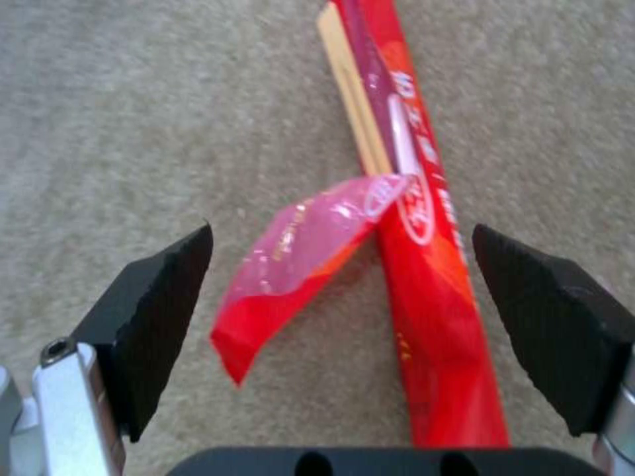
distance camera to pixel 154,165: 20.2 cm.
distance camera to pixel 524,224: 15.3 cm.
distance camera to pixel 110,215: 20.3 cm.
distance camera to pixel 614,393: 7.0 cm.
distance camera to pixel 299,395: 16.2 cm.
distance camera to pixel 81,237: 20.6 cm.
